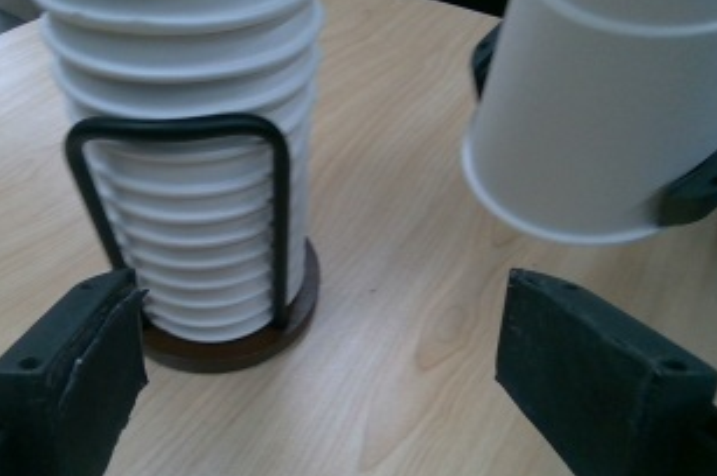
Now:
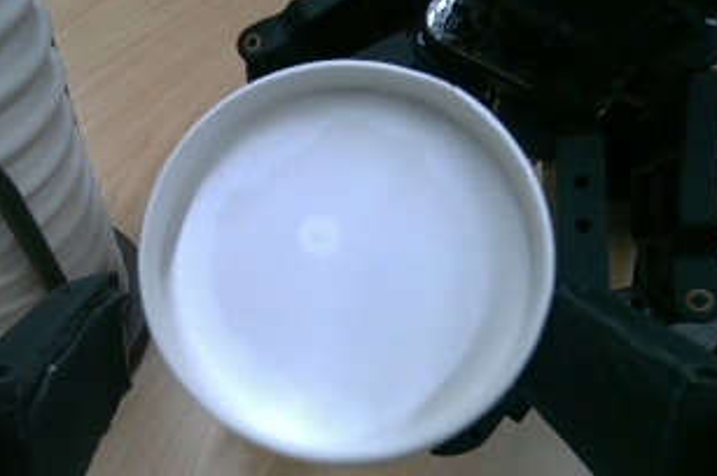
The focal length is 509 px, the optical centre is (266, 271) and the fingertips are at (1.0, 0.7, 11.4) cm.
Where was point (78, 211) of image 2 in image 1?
[298, 192]
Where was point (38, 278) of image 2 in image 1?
[271, 235]
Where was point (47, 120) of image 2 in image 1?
[306, 113]
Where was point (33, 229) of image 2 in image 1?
[288, 192]
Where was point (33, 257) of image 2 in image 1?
[278, 215]
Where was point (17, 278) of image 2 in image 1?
[256, 233]
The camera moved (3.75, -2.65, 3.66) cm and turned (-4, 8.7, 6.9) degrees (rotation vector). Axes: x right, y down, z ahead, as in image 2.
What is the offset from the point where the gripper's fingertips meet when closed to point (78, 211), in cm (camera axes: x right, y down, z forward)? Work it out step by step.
Match in image 1: (298, 192)
Lens distortion: small
With the camera's turn undone = (298, 192) rotated by (4, -8.7, -6.9) degrees = (209, 156)
Shift in x = 209 − 78 = 131 px
Pixels from centre = 209 − 266 = -57 px
Depth = (focal length × move right − pixels from centre × move ahead) / shift = (509 × 3.75 − (-57) × 3.66) / 131 = (1908.75 − (-208.62)) / 131 = 2117.37 / 131 = 16.2 cm
Right of the camera = (x − centre x) × depth / focal length = (78 − 266) × 16.2 / 509 = -6.0 cm
Down from the camera = (y − centre y) × depth / focal length = (211 − 271) × 16.2 / 509 = -1.9 cm
Offset = (right, down, depth) − fingertips = (-6.0, -1.9, 16.2) − (1.0, 0.7, 11.4) = (-7.0, -2.6, 4.8) cm
Between the fingers? no
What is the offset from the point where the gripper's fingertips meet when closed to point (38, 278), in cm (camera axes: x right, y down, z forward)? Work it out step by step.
Match in image 1: (271, 235)
Lens distortion: small
With the camera's turn undone = (271, 235) rotated by (4, -8.7, -6.9) degrees = (186, 203)
Shift in x = 186 − 38 = 148 px
Pixels from centre = 186 − 266 = -80 px
Depth = (focal length × move right − pixels from centre × move ahead) / shift = (509 × 3.75 − (-80) × 3.66) / 148 = (1908.75 − (-292.8)) / 148 = 2201.55 / 148 = 14.9 cm
Right of the camera = (x − centre x) × depth / focal length = (38 − 266) × 14.9 / 509 = -6.7 cm
Down from the camera = (y − centre y) × depth / focal length = (278 − 271) × 14.9 / 509 = 0.2 cm
Offset = (right, down, depth) − fingertips = (-6.7, 0.2, 14.9) − (1.0, 0.7, 11.4) = (-7.7, -0.5, 3.5) cm
Between the fingers? no
